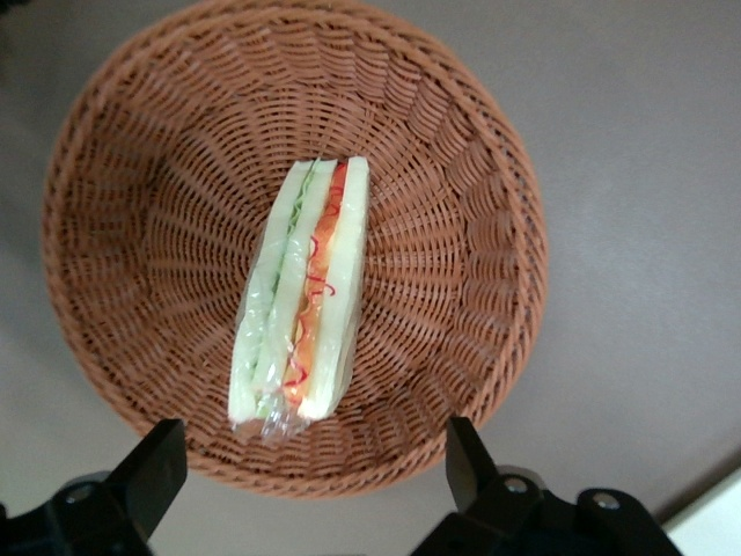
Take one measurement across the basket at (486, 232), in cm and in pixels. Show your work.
Actual size ≈ 29.2 cm
Edges: (43, 249), (547, 249)
Size in pixels = 547 - 43 = 504 px
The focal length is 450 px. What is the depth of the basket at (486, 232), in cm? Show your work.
Distance from the camera = focal length × actual size / size in pixels = 450 × 29.2 / 504 = 26.1 cm
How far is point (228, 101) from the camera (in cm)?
27.5
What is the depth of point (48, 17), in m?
0.289
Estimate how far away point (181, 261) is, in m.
0.308
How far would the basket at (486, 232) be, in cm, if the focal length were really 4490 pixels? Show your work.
Distance from the camera = focal length × actual size / size in pixels = 4490 × 29.2 / 504 = 260.1 cm
